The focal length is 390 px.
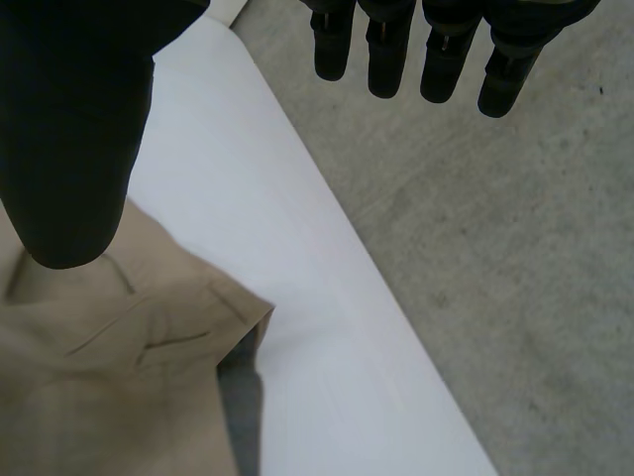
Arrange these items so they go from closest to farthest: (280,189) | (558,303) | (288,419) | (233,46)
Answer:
(288,419) < (558,303) < (280,189) < (233,46)

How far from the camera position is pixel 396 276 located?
27.98 inches

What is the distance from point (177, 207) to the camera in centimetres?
55.3

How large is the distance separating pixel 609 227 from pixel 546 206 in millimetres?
81

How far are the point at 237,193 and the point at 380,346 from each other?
1.081ft

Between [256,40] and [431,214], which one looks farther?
[256,40]

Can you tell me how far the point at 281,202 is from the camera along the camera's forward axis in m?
0.675

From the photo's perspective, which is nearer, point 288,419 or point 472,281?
point 288,419

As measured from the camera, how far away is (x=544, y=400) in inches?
22.85

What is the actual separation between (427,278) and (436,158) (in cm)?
20.6

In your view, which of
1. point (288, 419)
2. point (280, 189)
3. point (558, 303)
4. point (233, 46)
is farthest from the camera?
point (233, 46)

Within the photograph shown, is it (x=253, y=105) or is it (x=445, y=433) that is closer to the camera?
(x=445, y=433)

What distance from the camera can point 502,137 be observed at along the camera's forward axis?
1.969 feet

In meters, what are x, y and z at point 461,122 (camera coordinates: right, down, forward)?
(0.241, -0.183, 0.635)

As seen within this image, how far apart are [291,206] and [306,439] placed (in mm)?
374

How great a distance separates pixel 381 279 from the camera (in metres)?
0.724

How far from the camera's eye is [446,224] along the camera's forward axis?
0.654 m

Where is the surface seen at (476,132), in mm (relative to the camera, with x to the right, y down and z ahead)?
(261, -164, 621)

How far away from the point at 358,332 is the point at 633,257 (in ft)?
1.257

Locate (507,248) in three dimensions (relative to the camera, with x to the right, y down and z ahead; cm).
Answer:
(30.0, 2.1, 60.1)

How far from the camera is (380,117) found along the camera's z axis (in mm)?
718

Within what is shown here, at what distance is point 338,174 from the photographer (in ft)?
2.540

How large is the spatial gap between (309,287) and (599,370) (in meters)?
0.424
